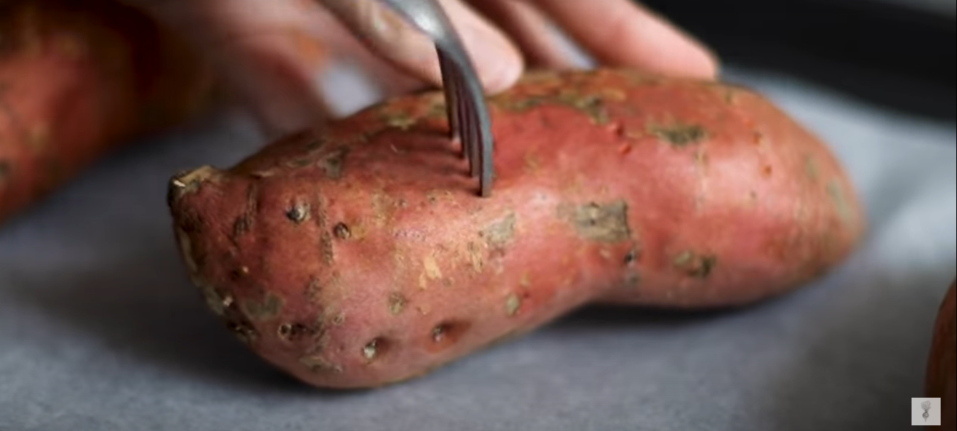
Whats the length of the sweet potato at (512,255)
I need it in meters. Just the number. 0.160
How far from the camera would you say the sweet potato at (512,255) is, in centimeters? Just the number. 43.7
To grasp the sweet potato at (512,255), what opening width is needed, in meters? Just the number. 0.057
